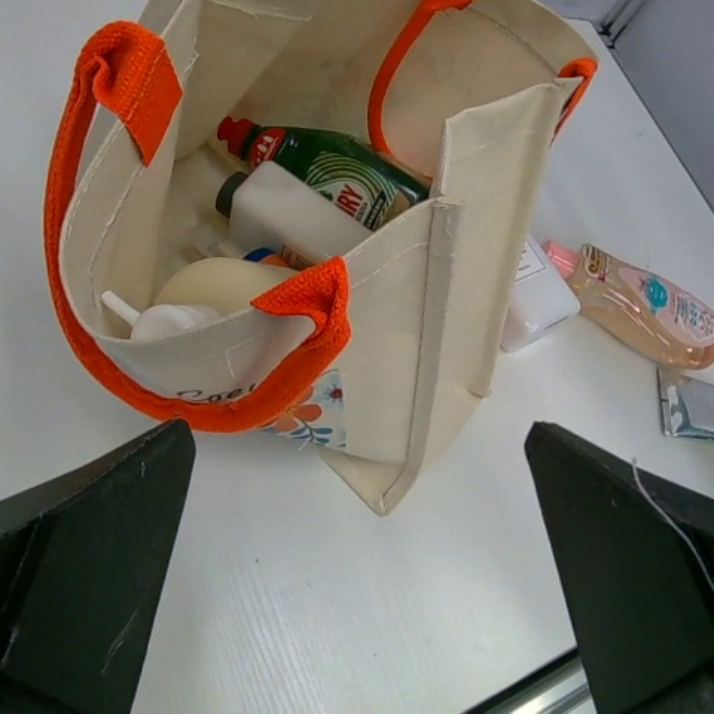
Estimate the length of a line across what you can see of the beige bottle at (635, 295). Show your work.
True size ≈ 6.6 cm
Endpoints: (613, 334), (648, 273)
Size in pixels = sqrt((648 - 613)^2 + (334 - 273)^2) = 70 px
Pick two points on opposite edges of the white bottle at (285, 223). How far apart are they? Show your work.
True size ≈ 5.3 cm
Endpoints: (268, 248), (310, 189)
Size in pixels = sqrt((310 - 268)^2 + (248 - 189)^2) = 72 px
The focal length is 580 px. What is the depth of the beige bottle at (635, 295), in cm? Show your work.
Depth = focal length * true size / size in pixels = 580 * 6.6 / 70 = 54.7 cm
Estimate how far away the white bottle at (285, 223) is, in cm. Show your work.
Depth = focal length * true size / size in pixels = 580 * 5.3 / 72 = 42.7 cm
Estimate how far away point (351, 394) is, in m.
0.314
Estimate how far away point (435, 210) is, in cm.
23.4
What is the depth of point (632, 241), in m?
0.659
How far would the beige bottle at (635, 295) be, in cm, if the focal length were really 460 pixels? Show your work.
Depth = focal length * true size / size in pixels = 460 * 6.6 / 70 = 43.4 cm
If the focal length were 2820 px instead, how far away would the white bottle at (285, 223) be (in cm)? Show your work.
Depth = focal length * true size / size in pixels = 2820 * 5.3 / 72 = 207.6 cm
